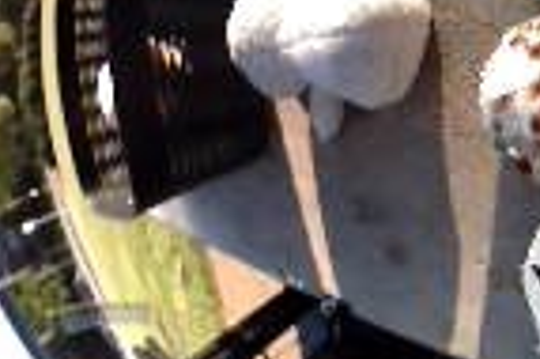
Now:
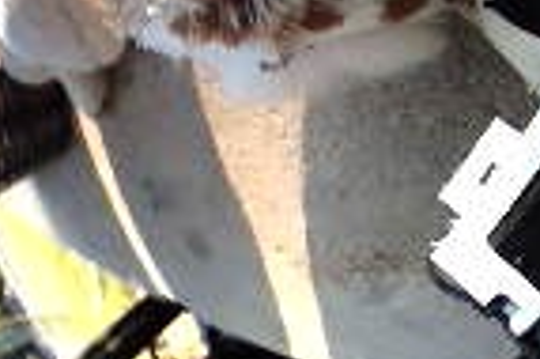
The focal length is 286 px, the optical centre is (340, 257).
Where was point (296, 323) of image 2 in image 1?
[467, 325]
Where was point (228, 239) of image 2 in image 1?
[431, 251]
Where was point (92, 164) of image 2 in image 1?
[290, 175]
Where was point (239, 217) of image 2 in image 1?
[450, 236]
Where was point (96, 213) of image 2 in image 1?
[273, 216]
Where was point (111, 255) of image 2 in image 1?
[271, 252]
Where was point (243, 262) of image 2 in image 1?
[439, 270]
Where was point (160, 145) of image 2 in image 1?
[388, 173]
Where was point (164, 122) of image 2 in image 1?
[398, 157]
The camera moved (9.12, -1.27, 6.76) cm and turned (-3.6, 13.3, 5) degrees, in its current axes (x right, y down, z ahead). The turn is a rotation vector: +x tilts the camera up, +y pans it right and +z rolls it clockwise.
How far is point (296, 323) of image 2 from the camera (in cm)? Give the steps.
In image 1: (467, 325)
Lens distortion: too large to triangulate
Depth ≈ 20.0 cm
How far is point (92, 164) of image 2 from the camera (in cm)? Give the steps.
In image 1: (290, 175)
Lens distortion: too large to triangulate
Depth ≈ 19.2 cm
